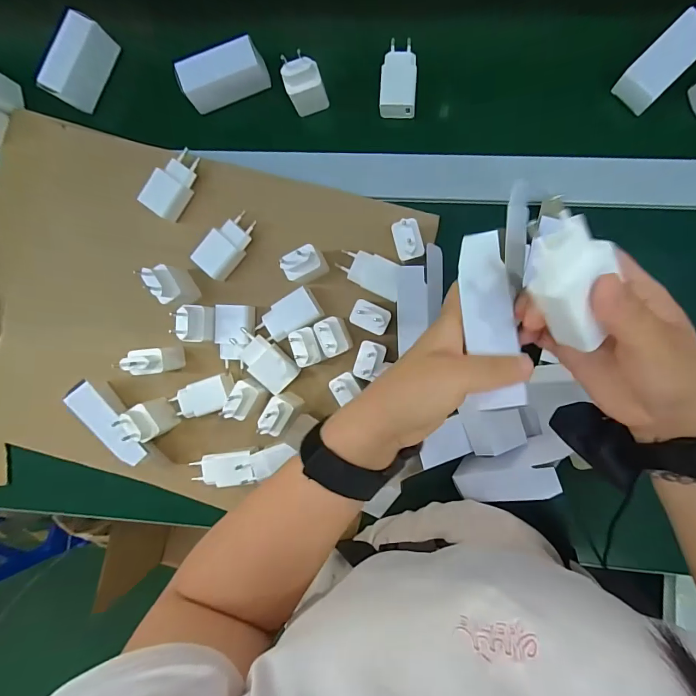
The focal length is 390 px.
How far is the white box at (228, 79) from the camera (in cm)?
44.7
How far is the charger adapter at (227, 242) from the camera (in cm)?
44.5
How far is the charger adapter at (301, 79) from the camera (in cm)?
43.3
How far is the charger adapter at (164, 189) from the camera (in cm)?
44.7
